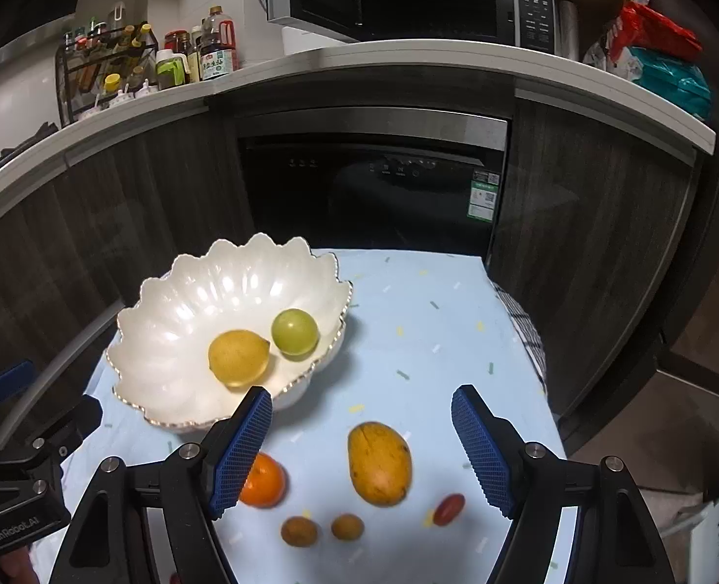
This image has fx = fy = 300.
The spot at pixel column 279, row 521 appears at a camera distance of 18 centimetres.
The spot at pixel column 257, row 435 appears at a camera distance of 10 centimetres.
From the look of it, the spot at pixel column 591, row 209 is 35 centimetres from the camera.
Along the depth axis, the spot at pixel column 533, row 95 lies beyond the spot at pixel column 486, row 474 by 23 centimetres.
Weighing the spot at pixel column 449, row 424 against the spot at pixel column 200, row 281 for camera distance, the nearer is the spot at pixel column 449, row 424.
